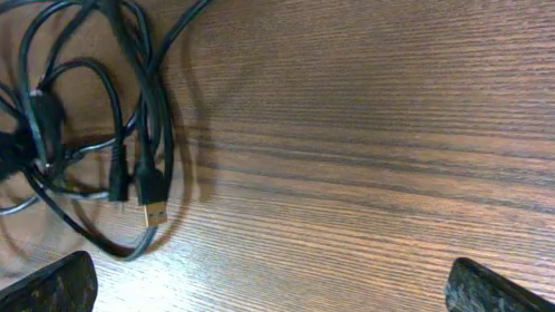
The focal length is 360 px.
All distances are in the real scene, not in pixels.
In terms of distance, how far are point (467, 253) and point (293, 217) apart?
8.2cm

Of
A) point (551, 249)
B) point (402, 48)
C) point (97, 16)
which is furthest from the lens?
point (97, 16)

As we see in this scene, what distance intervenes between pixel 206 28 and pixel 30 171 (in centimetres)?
18.9

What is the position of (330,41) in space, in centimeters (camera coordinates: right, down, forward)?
(2.7, -5.9, 18.4)

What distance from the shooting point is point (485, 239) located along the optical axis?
0.498ft

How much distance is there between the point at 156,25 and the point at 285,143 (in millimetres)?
128

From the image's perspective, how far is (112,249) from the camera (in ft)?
0.851

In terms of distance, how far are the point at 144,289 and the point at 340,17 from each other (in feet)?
0.689

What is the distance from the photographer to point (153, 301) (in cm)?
24.0

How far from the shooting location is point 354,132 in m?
0.178

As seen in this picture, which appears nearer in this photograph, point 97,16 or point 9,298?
point 9,298

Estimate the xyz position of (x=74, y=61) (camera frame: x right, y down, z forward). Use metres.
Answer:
(-0.161, -0.074, 0.280)

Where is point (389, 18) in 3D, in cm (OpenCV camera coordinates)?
(5.3, -6.6, 17.1)

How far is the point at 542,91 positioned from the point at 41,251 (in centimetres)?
35.6

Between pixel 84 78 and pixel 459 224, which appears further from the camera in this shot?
pixel 84 78

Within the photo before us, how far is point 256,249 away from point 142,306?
103mm

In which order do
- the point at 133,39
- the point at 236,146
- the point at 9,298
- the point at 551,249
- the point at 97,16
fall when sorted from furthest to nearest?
the point at 97,16 > the point at 133,39 > the point at 236,146 > the point at 551,249 > the point at 9,298

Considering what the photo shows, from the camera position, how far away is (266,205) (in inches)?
7.88

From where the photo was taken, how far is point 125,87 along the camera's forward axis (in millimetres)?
255

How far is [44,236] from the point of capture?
29.8 centimetres

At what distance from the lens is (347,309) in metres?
0.179

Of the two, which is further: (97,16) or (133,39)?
(97,16)

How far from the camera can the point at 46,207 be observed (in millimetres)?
297
